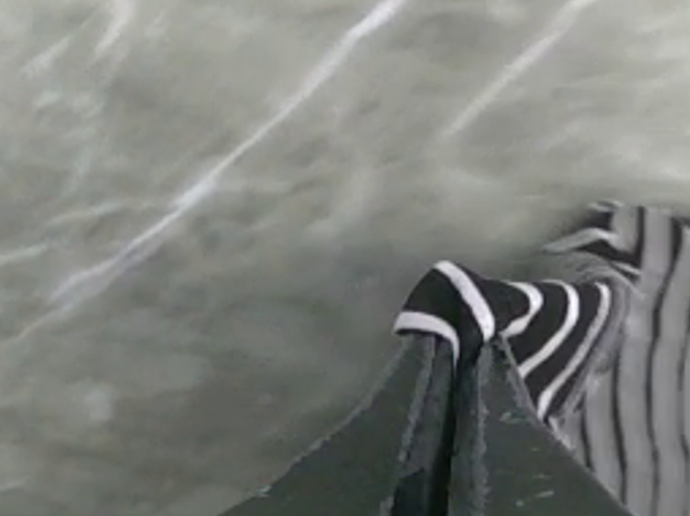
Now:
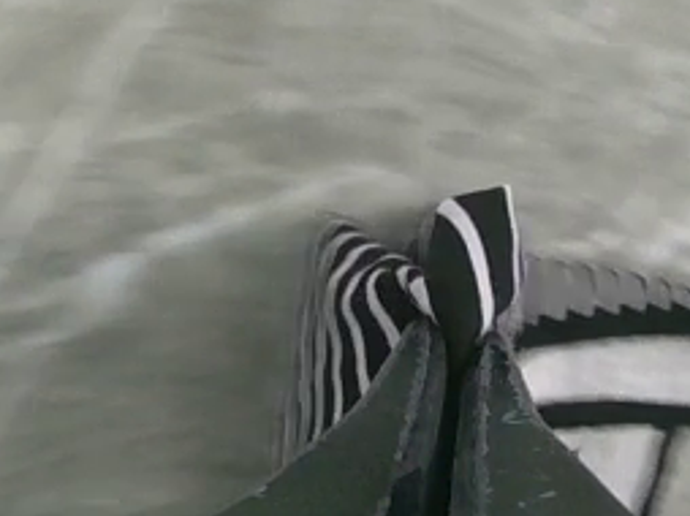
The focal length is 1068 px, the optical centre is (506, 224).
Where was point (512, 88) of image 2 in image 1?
out of view
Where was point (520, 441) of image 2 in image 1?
on the gripper
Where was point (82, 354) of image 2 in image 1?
out of view
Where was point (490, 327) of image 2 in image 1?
on the gripper
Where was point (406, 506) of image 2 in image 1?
on the gripper
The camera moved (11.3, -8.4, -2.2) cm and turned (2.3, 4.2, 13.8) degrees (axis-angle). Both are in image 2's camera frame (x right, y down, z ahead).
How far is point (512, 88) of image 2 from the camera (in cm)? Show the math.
Match in image 1: out of view, so can't triangulate
Estimated depth ≈ 33.6 cm
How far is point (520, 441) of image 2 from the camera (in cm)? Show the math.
Match in image 1: it moves with the camera, so can't triangulate
Estimated depth ≈ 10.1 cm
